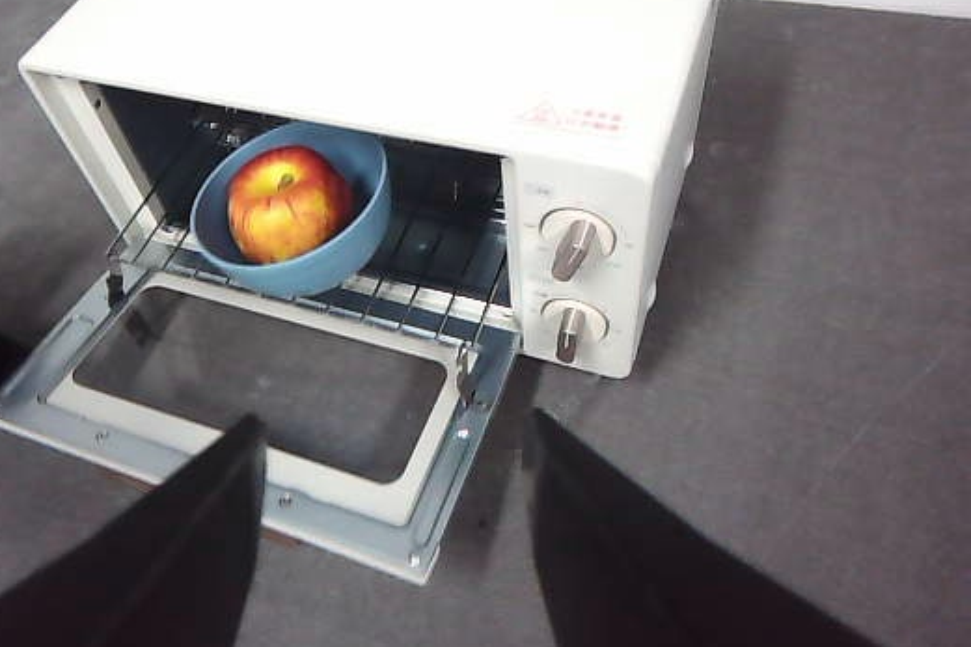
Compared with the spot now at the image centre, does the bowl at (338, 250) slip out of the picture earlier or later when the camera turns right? earlier
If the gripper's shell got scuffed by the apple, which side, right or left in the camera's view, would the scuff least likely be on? right
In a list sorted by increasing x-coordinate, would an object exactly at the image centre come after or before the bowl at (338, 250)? after
